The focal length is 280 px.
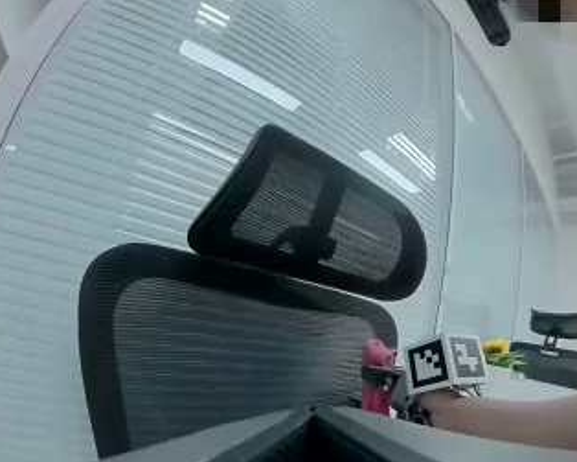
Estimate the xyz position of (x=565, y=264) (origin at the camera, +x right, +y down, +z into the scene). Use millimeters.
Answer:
(3376, 311, 2476)

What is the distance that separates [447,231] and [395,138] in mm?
359

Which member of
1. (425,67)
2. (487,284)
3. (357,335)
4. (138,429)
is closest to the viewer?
(138,429)

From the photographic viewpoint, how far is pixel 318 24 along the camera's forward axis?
63.5cm

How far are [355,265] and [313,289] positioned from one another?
3.26 inches

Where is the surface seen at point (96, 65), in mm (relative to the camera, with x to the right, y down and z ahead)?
(-294, -260, 356)

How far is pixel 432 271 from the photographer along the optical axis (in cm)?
79.1

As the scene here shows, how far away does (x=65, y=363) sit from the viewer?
29.6cm

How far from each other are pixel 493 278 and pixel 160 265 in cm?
137.5

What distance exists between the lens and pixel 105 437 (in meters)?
0.215

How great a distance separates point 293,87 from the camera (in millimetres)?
573

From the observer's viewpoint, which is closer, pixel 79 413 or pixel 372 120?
pixel 79 413

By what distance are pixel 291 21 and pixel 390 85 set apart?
35.5 centimetres

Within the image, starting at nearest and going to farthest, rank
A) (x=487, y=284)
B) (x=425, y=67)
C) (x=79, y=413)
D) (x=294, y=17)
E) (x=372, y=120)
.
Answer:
(x=79, y=413) < (x=294, y=17) < (x=372, y=120) < (x=425, y=67) < (x=487, y=284)

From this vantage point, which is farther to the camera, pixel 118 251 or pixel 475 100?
pixel 475 100

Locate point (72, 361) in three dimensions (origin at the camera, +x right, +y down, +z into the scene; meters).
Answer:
(-0.299, 0.169, 0.302)

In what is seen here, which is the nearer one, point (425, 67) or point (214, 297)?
point (214, 297)

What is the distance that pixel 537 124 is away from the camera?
2.110 meters

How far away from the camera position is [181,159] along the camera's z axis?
1.410 ft

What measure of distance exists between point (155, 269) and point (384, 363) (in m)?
0.365

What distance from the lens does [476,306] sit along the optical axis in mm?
975

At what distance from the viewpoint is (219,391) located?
317 millimetres

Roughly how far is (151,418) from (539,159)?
312.7 centimetres
